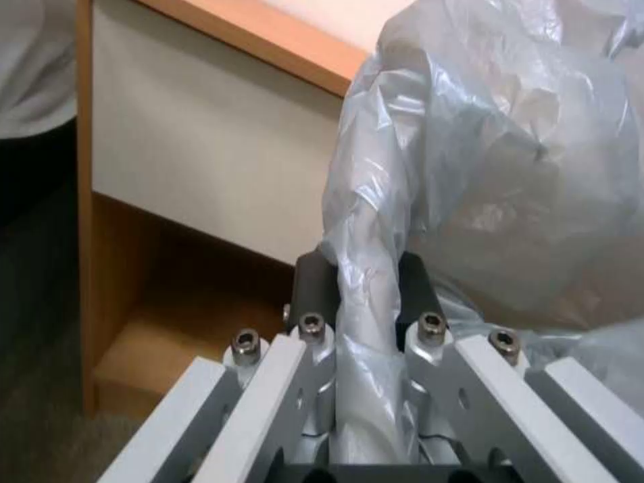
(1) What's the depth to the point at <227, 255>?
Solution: 682 mm
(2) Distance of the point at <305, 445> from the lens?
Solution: 93 mm
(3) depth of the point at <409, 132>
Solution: 116 mm
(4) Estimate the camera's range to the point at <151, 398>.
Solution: 449 mm
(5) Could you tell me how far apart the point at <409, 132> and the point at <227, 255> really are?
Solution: 611 mm
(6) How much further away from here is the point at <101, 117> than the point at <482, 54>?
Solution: 173 mm
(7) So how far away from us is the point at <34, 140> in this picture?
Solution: 341 mm
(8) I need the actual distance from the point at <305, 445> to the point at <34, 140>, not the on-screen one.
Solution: 406 mm
